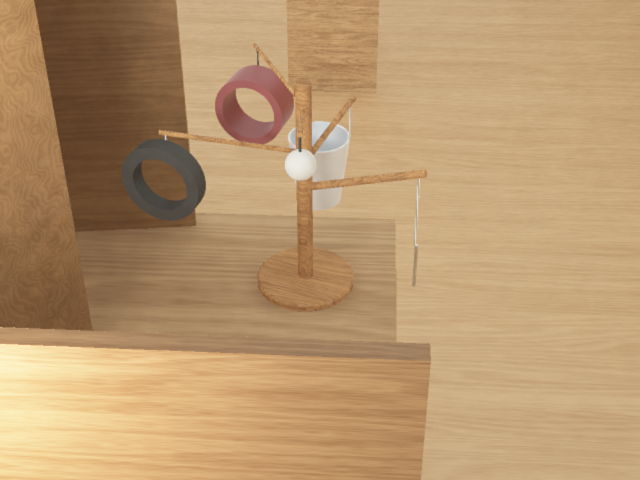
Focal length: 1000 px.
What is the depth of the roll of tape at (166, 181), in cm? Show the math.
Actual size ≈ 10.7 cm
Endpoints: (134, 149), (194, 209)
Size in pixels = sqrt((194 - 134)^2 + (209 - 149)^2) = 85 px
Depth = focal length * actual size / size in pixels = 1000 * 10.7 / 85 = 125.9 cm
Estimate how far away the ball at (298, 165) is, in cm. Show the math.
Actual size ≈ 3.7 cm
Endpoints: (285, 165), (315, 165)
Size in pixels = 315 - 285 = 30 px
Depth = focal length * actual size / size in pixels = 1000 * 3.7 / 30 = 123.3 cm
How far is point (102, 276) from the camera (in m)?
1.478
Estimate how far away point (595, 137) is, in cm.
327.6
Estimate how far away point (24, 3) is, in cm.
104.5
